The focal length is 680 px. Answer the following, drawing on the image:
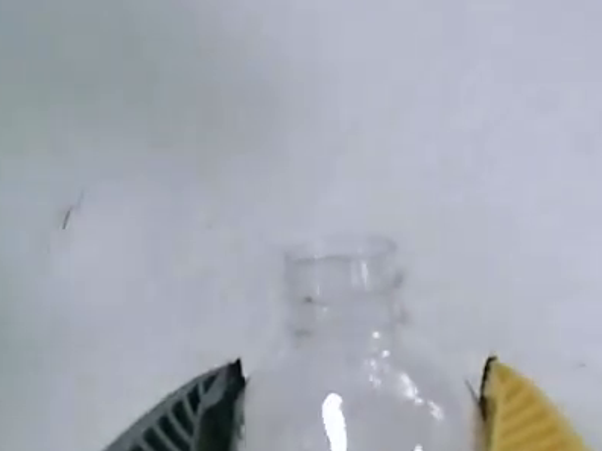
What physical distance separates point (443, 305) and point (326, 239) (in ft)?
0.140

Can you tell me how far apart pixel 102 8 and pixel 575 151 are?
155 millimetres

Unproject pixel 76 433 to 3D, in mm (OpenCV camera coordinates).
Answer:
(-65, 61, 198)

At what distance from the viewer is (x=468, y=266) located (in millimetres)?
217

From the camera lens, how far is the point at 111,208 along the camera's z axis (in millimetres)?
208

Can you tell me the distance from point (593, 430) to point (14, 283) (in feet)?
0.604

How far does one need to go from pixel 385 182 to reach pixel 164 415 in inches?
4.91

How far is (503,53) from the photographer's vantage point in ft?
0.741

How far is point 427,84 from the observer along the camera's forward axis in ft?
0.728

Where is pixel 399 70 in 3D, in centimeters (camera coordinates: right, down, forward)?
(3.1, -4.9, 22.1)

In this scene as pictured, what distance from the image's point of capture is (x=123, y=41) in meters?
0.214

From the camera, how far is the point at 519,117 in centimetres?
22.4

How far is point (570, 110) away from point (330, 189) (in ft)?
0.275

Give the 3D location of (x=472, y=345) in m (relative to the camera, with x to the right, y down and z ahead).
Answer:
(0.054, 0.038, 0.213)

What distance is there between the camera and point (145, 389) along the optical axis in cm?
20.2

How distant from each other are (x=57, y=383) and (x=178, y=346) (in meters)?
0.036

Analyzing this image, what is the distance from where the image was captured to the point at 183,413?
4.48 inches

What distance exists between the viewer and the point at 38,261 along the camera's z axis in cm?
20.3
